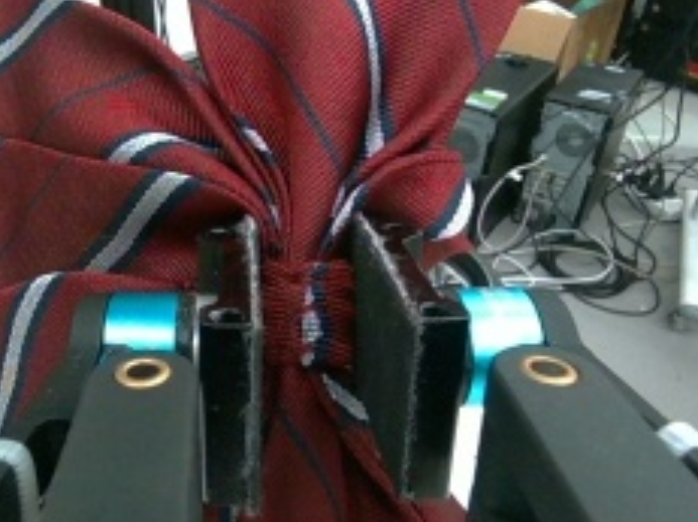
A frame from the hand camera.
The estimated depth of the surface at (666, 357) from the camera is 55.4 inches.
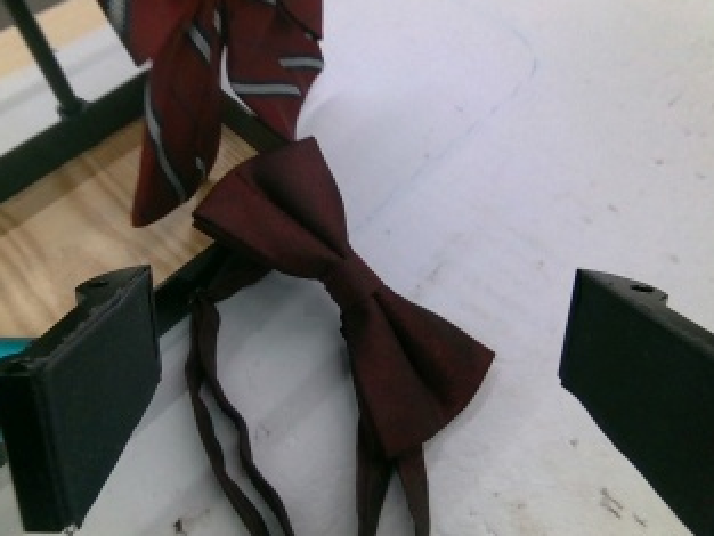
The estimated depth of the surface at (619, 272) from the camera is 8.8 inches.
